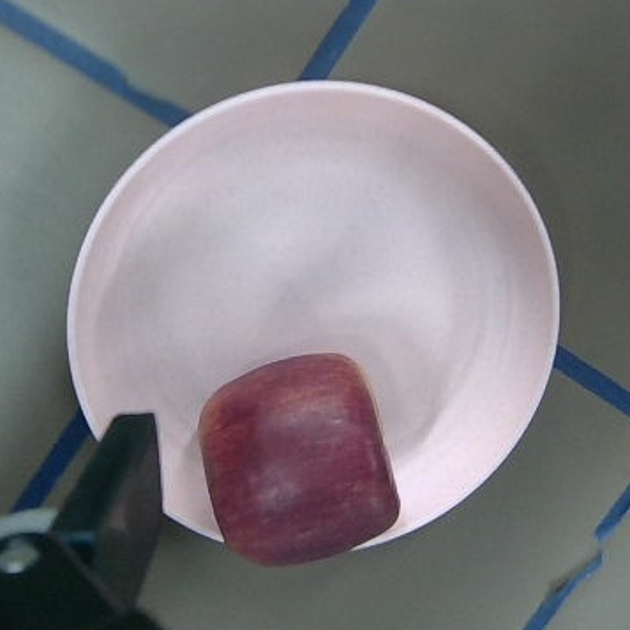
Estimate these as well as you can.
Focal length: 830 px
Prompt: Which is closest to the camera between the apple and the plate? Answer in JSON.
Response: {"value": "apple"}

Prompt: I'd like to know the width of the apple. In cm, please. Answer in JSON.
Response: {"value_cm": 6.5}

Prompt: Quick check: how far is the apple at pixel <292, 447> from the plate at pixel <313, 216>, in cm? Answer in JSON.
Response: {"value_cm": 9.9}

